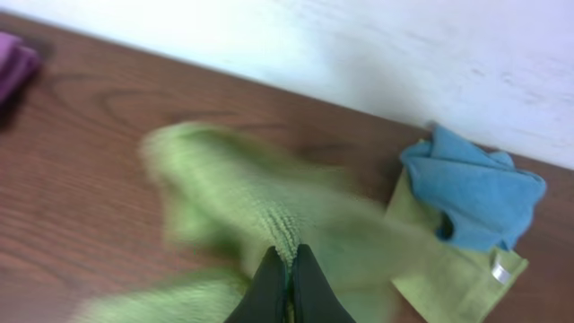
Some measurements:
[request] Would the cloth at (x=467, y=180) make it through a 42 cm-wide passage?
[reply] Yes
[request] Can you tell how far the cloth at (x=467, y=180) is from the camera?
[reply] Close to 42.1 cm.
